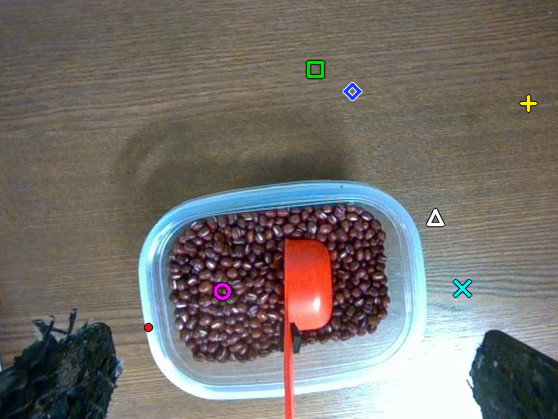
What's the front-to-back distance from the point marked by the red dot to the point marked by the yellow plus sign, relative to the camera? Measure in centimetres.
Approximately 5.9 cm

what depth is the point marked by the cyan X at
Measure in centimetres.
Approximately 28.4 cm

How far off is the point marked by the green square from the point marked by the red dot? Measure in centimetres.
Approximately 20.7 cm

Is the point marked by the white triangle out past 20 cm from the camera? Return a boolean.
True

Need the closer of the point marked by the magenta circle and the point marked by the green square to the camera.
The point marked by the magenta circle

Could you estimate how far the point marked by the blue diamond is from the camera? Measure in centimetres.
Approximately 27.8 cm

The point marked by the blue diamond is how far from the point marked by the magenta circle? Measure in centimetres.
Approximately 17.0 cm

